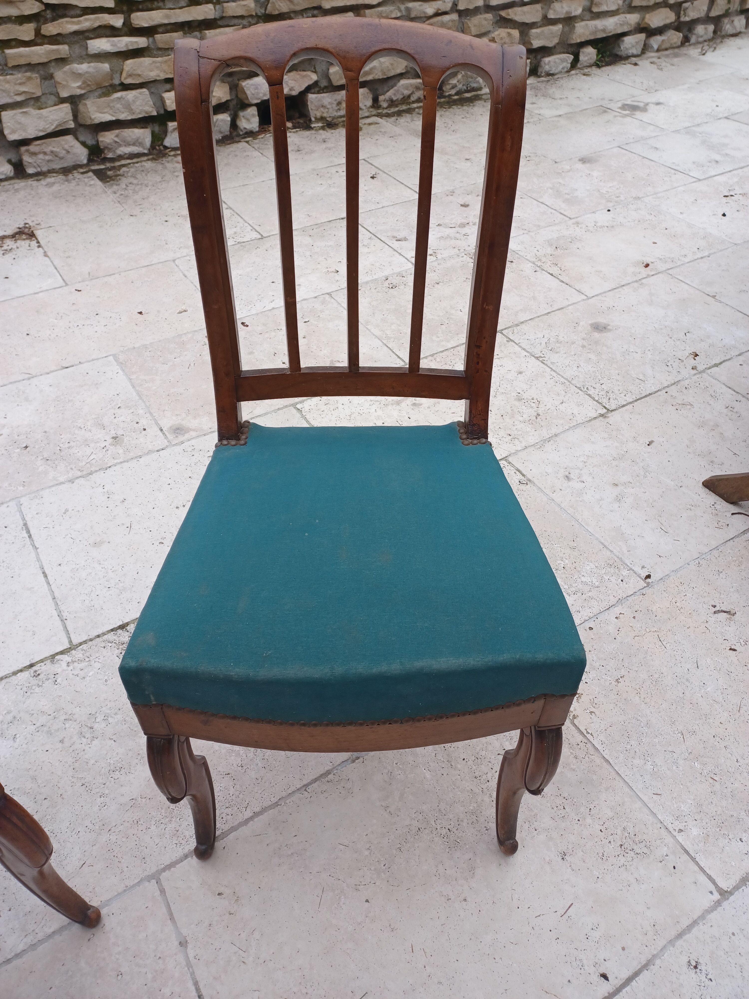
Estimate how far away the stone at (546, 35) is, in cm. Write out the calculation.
Opposite edges: (527, 38), (560, 34)
Physical size ≈ 16.0 cm
Size in pixels = √((560 − 527)² + (38 − 34)²) = 33 px
Focal length ≈ 720 px
Depth = focal length × physical size / size in pixels = 720 × 16.0 / 33 = 349.1 cm
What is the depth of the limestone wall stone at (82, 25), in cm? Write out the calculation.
Opposite edges: (40, 28), (123, 19)
Physical size ≈ 29.0 cm
Size in pixels = √((123 − 40)² + (28 − 19)²) = 83 px
Depth = focal length × physical size / size in pixels = 720 × 29.0 / 83 = 251.6 cm
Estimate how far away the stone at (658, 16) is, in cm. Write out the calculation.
Opposite edges: (640, 25), (674, 13)
Physical size ≈ 18.5 cm
Size in pixels = √((674 − 640)² + (25 − 13)²) = 36 px
Depth = focal length × physical size / size in pixels = 720 × 18.5 / 36 = 370.0 cm
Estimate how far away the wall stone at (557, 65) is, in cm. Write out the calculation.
Opposite edges: (538, 67), (572, 61)
Physical size ≈ 17.1 cm
Size in pixels = √((572 − 538)² + (67 − 61)²) = 35 px
Depth = focal length × physical size / size in pixels = 720 × 17.1 / 35 = 351.8 cm
